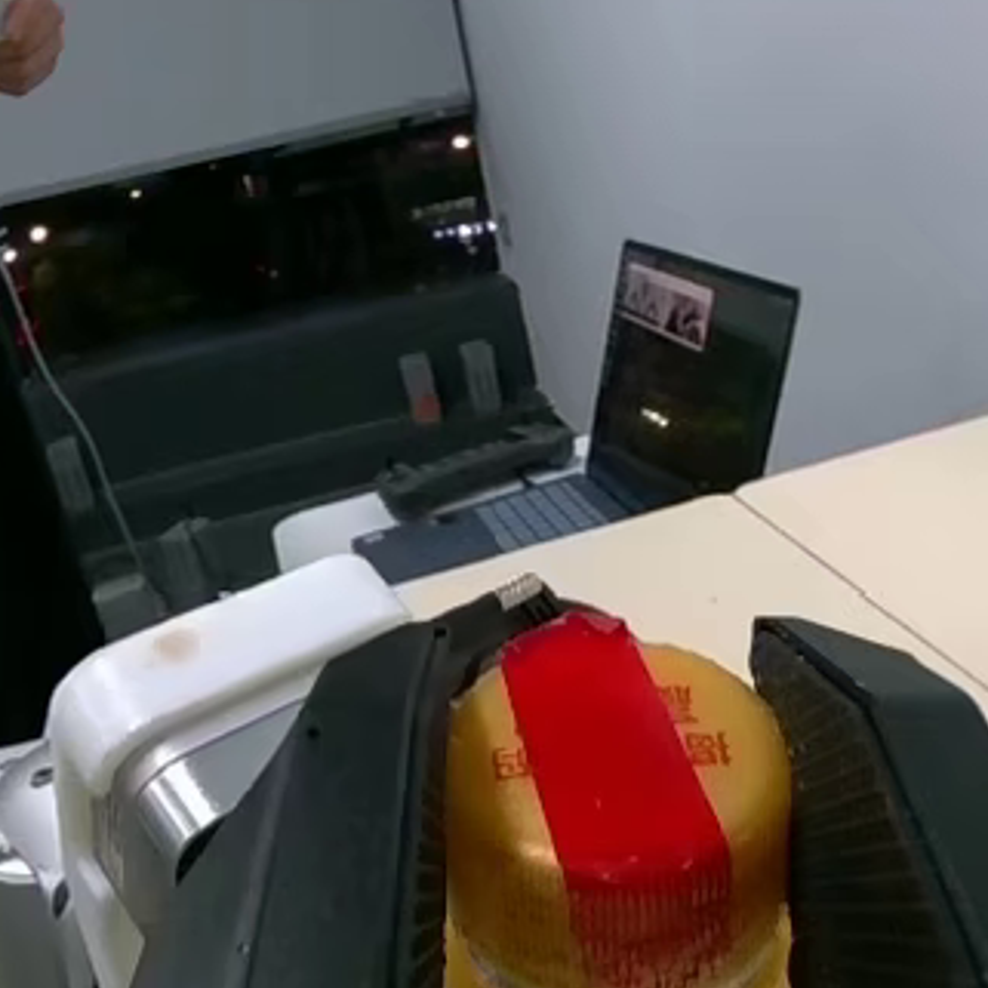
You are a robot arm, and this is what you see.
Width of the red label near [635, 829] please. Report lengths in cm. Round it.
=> around 1 centimeter
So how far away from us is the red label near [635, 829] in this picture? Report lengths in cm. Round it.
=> around 8 centimeters
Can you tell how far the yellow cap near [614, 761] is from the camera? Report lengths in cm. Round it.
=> around 9 centimeters
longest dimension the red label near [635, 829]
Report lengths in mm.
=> around 30 millimeters
